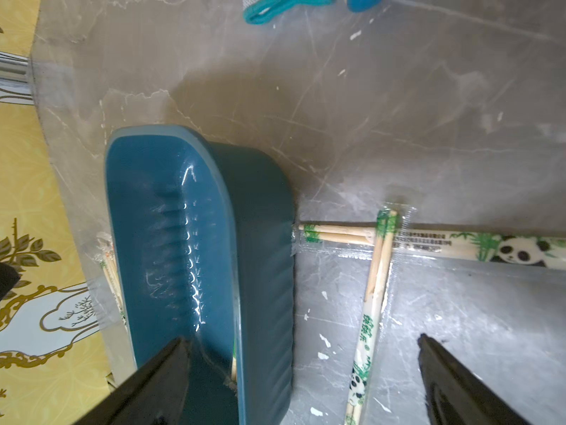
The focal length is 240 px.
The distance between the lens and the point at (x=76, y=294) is 58cm.
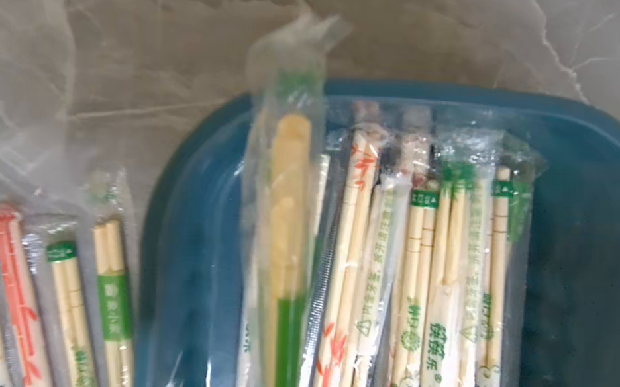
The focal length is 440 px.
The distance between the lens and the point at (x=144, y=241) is 12cm.
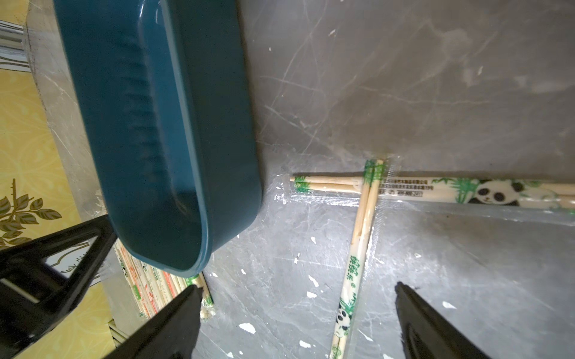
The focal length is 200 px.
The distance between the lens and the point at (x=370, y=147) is 12cm.
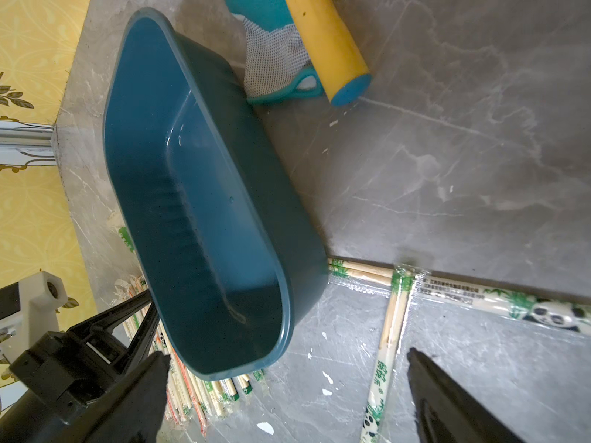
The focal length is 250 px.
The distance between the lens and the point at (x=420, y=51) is 14cm.
